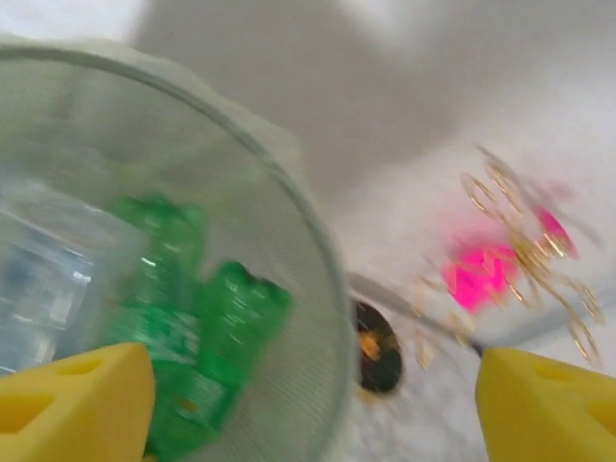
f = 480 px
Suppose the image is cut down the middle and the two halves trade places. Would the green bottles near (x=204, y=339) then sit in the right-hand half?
Yes.

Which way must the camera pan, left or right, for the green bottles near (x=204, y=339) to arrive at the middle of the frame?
Left.

